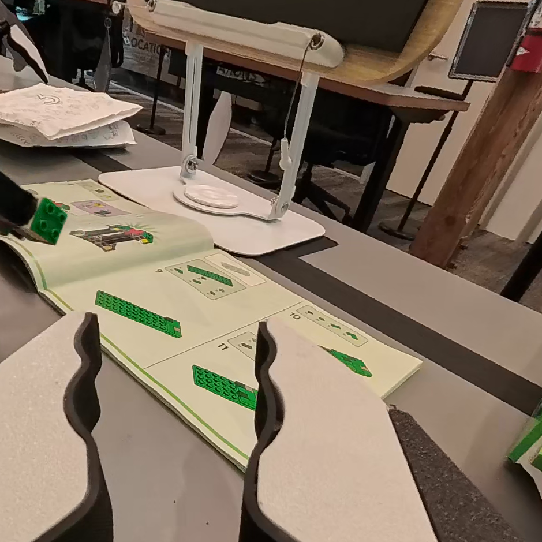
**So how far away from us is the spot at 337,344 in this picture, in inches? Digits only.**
13.1

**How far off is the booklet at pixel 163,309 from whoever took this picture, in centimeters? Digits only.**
31.0

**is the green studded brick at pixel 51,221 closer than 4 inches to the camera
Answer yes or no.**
No.

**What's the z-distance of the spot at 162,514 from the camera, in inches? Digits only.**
6.7

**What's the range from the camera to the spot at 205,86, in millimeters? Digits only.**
2481

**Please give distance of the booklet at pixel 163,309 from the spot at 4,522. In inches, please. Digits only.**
10.1

